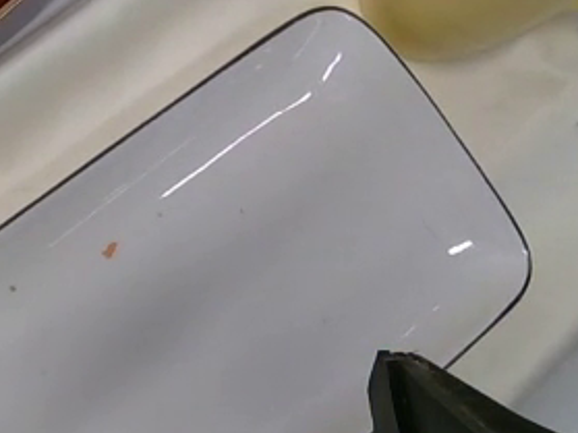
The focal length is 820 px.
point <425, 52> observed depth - 0.384m
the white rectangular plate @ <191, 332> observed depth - 0.330m
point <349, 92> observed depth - 0.362m
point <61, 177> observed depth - 0.331m
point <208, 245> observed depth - 0.339m
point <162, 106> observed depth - 0.350m
